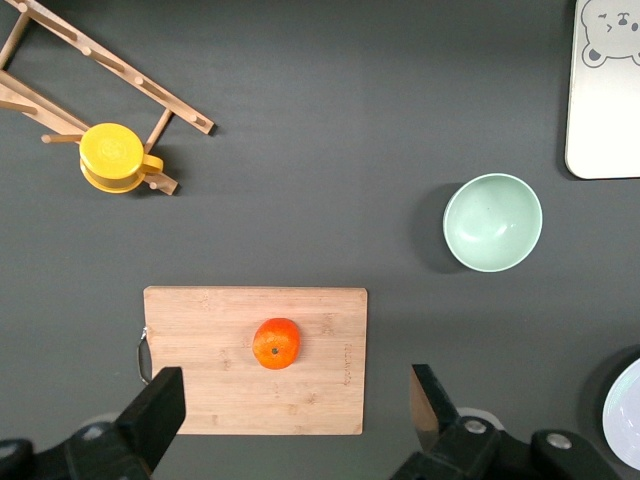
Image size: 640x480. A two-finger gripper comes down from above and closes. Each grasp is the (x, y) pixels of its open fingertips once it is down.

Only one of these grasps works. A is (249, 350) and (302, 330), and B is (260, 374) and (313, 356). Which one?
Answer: A

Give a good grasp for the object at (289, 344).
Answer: [[247, 336], [306, 350]]

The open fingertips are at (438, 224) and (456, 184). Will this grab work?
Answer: No

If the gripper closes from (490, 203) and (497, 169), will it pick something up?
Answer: Yes

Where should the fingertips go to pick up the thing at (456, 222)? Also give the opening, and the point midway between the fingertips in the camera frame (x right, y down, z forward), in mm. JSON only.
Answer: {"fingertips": [[432, 218], [473, 221]], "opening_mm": 62, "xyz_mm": [188, -35, 560]}

